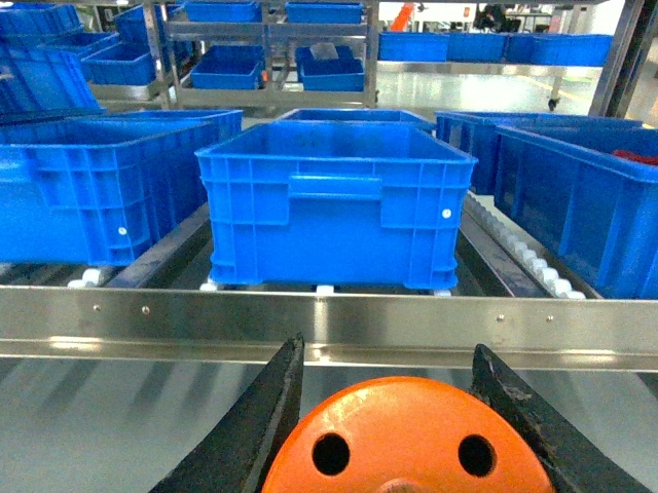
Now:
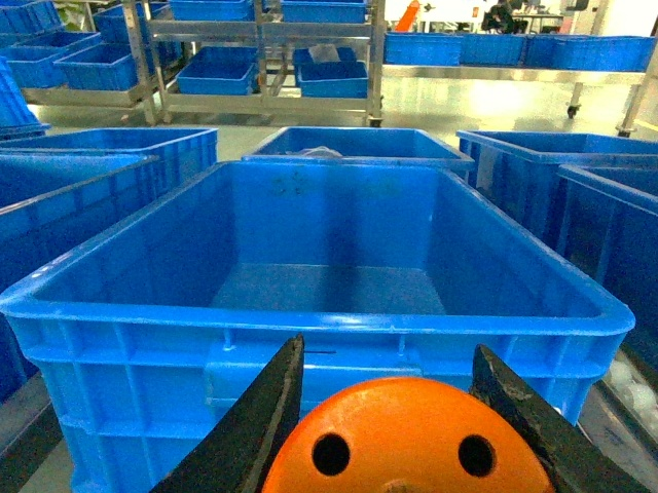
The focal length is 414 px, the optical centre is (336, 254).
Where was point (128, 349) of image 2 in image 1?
[252, 174]
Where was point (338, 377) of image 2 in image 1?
[346, 182]
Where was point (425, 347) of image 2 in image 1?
[383, 172]
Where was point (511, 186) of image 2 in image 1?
[468, 146]
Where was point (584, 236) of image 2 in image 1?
[510, 173]
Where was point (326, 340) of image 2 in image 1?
[340, 169]
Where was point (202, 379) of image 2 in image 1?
[284, 191]
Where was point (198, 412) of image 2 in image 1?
[281, 210]
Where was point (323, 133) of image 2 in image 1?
[327, 112]
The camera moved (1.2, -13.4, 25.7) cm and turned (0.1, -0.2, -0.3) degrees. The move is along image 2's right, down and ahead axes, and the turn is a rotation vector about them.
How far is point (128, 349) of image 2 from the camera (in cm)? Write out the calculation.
Same point in image 1: (252, 174)
Lens distortion: small
Without the rotation = (252, 174) rotated by (-0.1, 0.2, 0.3) degrees = (254, 174)
Parallax in y = 174 - 349 = -175 px
Pixels from centre = 174 - 254 = -80 px
Depth = (focal length × move down - pixels from centre × move ahead) / parallax = (414 × (-13.4) - (-80) × 25.7) / (-175) = (-5547.6 - (-2056)) / (-175) = -3491.6 / (-175) = 20.0 cm
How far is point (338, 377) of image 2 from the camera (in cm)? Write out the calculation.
Same point in image 1: (346, 182)
Lens distortion: small
Without the rotation = (346, 182) rotated by (-0.1, 0.2, 0.3) degrees = (348, 183)
Parallax in y = 183 - 377 = -194 px
Pixels from centre = 183 - 254 = -71 px
Depth = (focal length × move down - pixels from centre × move ahead) / parallax = (414 × (-13.4) - (-71) × 25.7) / (-194) = (-5547.6 - (-1824.7)) / (-194) = -3722.9 / (-194) = 19.2 cm
